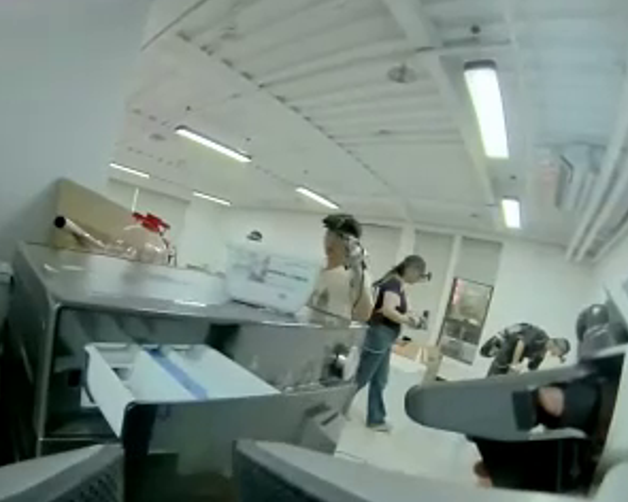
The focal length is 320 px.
What is the true 3D distance from the spot at pixel (435, 337) to the spot at pixel (67, 213)?
A: 9.6 metres
B: 5.4 metres
B
Can you tell how far the spot at pixel (118, 247) is from the camera?
A: 2.0 metres
B: 2.9 metres
C: 1.4 metres
D: 1.0 metres
D
Need depth of the spot at pixel (341, 328) from the camera.
A: 0.6 metres
B: 1.2 metres
A
Okay, how far behind the spot at pixel (160, 98) does the spot at pixel (435, 337) sit?
A: 1.0 metres
B: 2.1 metres
B
Tell me the distance between the camera and the spot at pixel (401, 237).
A: 2.0 metres
B: 6.1 metres
C: 3.5 metres
D: 10.6 metres
B
So how far is the spot at pixel (160, 98) from the spot at pixel (341, 328)?
A: 0.9 metres
B: 3.7 metres
C: 0.4 metres
D: 1.8 metres
B
